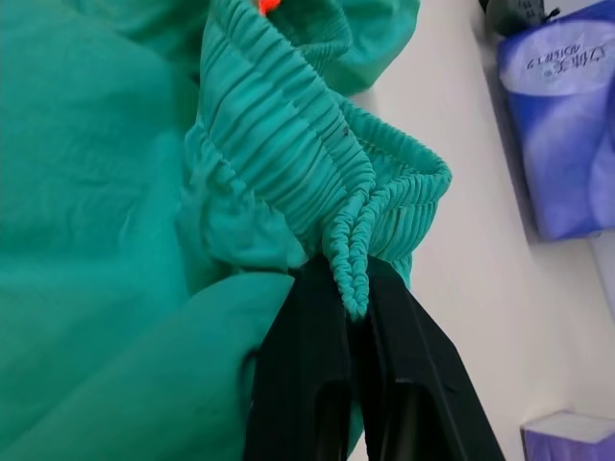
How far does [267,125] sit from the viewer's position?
9.1 centimetres

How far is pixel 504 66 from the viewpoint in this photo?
17.08 inches

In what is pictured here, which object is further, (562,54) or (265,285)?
(562,54)

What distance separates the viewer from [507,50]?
433 millimetres

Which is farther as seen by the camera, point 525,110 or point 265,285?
point 525,110

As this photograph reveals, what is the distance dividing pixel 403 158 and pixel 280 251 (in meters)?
0.048

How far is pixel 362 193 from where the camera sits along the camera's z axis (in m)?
0.092

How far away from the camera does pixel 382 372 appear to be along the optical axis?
6.1 centimetres

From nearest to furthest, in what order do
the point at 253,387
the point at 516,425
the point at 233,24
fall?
the point at 253,387 → the point at 233,24 → the point at 516,425

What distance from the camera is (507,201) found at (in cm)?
42.8

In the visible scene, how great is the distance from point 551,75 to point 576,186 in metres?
0.127

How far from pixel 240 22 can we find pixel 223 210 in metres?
0.046

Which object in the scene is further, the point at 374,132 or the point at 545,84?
the point at 545,84

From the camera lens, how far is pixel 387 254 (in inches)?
4.17

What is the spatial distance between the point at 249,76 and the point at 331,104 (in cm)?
2.1

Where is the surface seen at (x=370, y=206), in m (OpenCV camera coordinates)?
(0.016, -0.006, 0.091)

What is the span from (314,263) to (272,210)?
2.4 centimetres

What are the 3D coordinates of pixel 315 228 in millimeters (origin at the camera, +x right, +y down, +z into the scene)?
(3, -1, 97)

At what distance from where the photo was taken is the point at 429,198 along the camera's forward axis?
0.107 meters

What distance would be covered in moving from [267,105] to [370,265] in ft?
0.148

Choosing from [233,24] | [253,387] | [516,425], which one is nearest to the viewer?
[253,387]

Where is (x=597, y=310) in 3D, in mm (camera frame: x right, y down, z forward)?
(418, 115, 533)

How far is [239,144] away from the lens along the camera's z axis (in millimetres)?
94
